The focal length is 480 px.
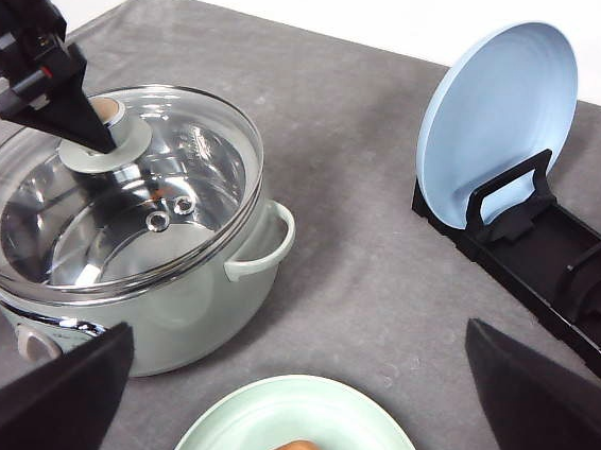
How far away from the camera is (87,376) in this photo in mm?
97

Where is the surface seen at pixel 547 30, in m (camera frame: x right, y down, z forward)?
(0.220, -0.174, 0.429)

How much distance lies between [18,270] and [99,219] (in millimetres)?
133

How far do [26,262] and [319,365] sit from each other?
27.0cm

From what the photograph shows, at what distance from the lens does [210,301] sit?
37.6cm

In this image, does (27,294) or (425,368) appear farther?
(425,368)

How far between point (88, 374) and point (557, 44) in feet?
1.608

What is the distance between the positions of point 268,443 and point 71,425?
1.070ft

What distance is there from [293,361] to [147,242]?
20.6 centimetres

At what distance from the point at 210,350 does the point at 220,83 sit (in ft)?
1.528

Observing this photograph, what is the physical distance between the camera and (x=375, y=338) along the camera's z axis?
44.8 centimetres

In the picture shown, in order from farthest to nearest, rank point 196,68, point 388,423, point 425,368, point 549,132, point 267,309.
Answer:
point 196,68 → point 549,132 → point 267,309 → point 425,368 → point 388,423

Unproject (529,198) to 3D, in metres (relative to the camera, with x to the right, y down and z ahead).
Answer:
(0.246, -0.028, 0.518)

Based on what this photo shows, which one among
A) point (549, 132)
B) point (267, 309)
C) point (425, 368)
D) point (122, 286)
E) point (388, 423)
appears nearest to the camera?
point (122, 286)

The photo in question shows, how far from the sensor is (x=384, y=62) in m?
0.754

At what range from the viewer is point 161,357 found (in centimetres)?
39.1

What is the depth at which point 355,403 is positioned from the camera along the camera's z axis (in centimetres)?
38.9

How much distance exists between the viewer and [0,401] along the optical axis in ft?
0.276

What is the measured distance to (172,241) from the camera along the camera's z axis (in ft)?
1.686

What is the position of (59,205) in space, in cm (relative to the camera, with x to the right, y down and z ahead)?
(-23.8, -1.9, 47.7)

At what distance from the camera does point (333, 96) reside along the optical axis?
70.4 centimetres

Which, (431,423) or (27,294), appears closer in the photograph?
(27,294)
